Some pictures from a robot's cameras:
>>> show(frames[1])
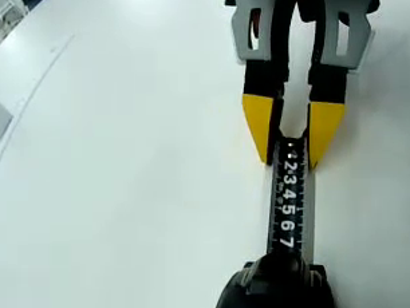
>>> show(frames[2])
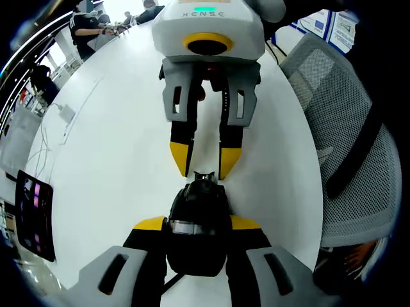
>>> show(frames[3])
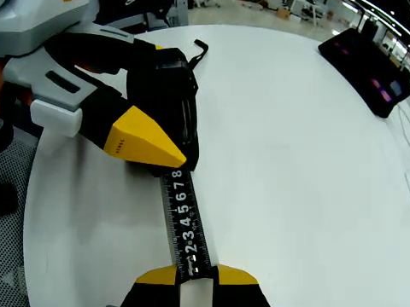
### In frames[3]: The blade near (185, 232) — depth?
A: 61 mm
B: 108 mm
B

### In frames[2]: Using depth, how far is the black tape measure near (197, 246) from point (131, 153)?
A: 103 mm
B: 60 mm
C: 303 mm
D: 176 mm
D

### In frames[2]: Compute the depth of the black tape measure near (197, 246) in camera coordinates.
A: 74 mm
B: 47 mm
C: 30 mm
A

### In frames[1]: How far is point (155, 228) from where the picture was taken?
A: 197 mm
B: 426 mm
A

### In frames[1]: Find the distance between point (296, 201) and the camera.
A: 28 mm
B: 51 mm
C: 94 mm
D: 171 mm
D

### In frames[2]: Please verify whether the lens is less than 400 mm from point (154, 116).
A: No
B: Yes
B

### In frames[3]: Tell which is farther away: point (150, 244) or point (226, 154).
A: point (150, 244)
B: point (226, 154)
B

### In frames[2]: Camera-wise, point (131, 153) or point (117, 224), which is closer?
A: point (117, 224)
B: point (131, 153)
A

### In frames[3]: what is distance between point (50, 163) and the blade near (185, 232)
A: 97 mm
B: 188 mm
B

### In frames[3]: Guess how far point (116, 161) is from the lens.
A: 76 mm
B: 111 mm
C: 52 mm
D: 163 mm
D

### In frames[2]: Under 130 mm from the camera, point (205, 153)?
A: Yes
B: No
B

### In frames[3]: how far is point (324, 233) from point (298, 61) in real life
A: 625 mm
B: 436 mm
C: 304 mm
C

